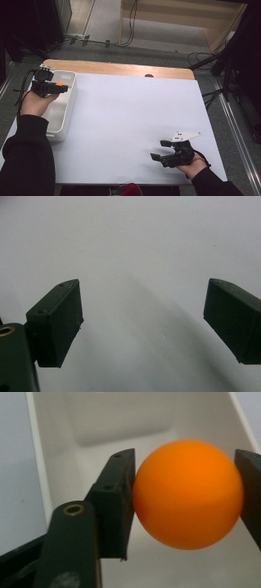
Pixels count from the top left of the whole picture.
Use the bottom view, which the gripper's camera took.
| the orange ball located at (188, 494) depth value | 82 mm |
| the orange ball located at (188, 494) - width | 41 mm |
